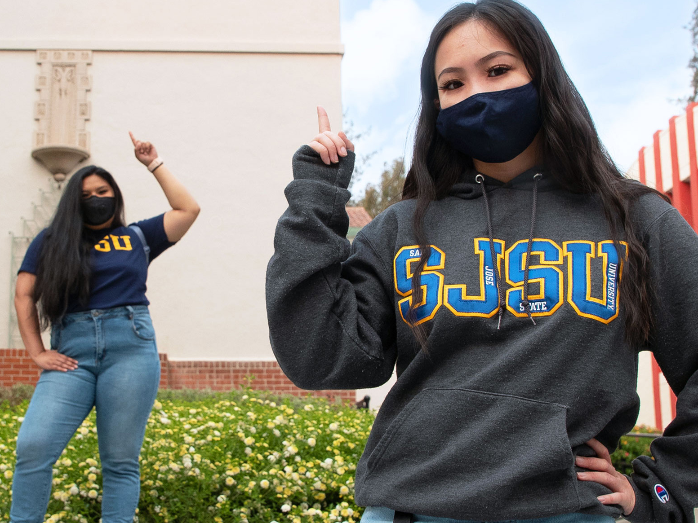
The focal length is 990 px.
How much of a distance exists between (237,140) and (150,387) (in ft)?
33.4

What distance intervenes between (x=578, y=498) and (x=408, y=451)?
276 millimetres

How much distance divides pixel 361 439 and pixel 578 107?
13.8ft

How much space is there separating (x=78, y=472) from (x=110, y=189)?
1409mm

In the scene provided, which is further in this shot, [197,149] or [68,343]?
[197,149]

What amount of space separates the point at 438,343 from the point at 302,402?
8353mm

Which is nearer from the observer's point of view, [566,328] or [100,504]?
[566,328]

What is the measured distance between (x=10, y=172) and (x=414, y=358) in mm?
12759

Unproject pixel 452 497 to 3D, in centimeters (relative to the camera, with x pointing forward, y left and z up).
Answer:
(163, -16, -38)

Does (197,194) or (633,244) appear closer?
(633,244)

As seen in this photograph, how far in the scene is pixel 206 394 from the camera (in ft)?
37.1

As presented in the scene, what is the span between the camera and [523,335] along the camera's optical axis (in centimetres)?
170

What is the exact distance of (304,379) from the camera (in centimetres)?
177

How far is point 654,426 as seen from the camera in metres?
20.8

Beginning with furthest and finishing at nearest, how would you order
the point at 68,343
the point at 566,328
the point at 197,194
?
the point at 197,194 → the point at 68,343 → the point at 566,328

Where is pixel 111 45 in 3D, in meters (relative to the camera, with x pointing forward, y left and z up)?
(14.02, 3.43, 3.14)

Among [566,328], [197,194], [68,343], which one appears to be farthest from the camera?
[197,194]

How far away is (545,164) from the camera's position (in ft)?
6.34

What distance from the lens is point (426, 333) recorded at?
1739 mm

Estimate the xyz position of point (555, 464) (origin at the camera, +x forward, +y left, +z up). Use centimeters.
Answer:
(162, -32, -32)

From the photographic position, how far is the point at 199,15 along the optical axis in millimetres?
14336

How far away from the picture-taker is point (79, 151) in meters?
13.4

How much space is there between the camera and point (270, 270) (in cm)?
171
